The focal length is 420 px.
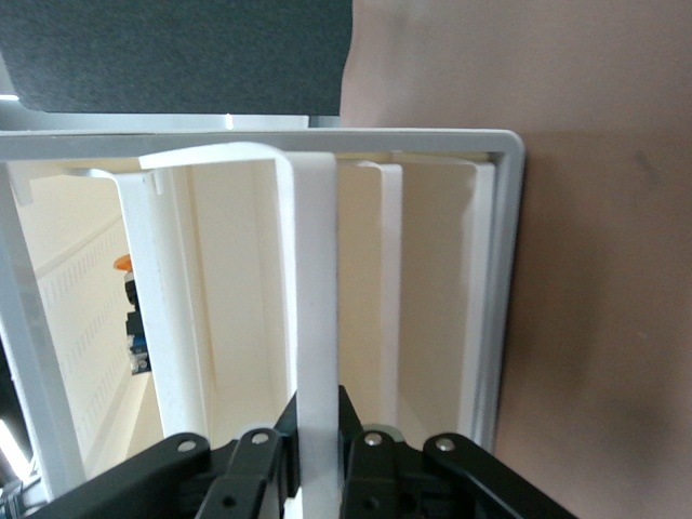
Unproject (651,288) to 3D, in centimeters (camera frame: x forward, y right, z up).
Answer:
(18.8, 13.7, -1.1)

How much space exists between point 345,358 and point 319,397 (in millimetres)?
183

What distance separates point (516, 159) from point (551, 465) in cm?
19.1

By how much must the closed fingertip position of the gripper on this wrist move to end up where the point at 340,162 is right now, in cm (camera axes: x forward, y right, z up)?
(7.2, 0.5, 11.9)

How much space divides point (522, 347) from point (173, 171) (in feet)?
0.811

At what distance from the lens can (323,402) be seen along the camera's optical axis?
0.127 meters

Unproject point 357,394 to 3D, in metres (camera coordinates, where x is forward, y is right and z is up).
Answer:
(0.304, 0.006, -0.094)

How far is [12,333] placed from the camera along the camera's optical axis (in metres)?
0.208

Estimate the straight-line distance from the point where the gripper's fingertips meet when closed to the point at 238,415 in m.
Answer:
0.253

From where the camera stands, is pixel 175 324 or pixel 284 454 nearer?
pixel 284 454

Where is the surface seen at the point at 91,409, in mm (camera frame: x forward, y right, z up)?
(272, -169, -95)

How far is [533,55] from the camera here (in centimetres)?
24.7

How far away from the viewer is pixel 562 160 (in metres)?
0.232

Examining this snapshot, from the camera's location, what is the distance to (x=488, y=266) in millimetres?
280

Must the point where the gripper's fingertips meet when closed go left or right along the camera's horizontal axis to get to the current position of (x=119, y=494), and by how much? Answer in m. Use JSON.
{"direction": "left", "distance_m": 0.041}

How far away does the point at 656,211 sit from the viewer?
0.601ft

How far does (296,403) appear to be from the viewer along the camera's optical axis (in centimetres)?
12.6

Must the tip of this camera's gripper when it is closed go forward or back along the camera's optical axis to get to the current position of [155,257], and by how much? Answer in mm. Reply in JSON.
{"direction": "forward", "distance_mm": 43}

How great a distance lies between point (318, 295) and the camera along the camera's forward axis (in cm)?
12.1

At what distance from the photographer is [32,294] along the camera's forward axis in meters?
0.217

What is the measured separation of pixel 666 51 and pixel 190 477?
0.235 metres

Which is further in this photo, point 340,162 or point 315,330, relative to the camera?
point 340,162

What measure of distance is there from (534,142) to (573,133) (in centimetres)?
3.0

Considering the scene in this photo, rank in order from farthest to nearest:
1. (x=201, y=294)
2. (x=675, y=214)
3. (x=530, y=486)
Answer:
(x=201, y=294) → (x=675, y=214) → (x=530, y=486)

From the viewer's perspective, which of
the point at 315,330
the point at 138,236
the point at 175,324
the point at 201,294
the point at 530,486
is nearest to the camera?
the point at 530,486

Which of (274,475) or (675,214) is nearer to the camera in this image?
(274,475)
